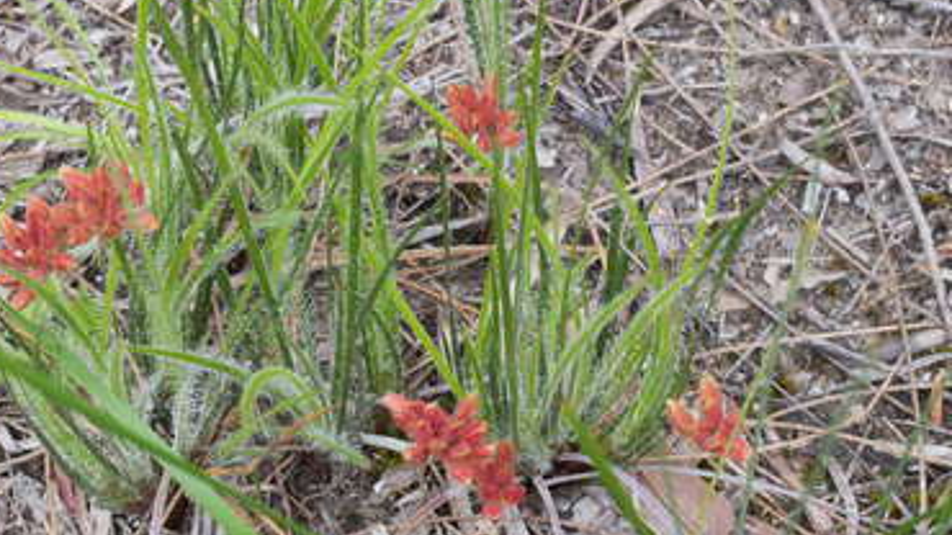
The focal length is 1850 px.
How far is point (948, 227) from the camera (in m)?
0.60
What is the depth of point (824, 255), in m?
0.60
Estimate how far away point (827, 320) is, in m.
0.59
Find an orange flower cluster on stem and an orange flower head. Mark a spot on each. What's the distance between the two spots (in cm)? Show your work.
Orange flower cluster on stem: at (70, 225), depth ~ 47.2 cm
Orange flower head: at (459, 448), depth ~ 49.4 cm
Gap across the image ~ 11.6 cm
Depth gap = 49.4 - 47.2 = 2.2 cm
Straight-line distance = sqrt(gap across the image**2 + depth gap**2) = sqrt(11.6**2 + 2.2**2) = 11.8 cm
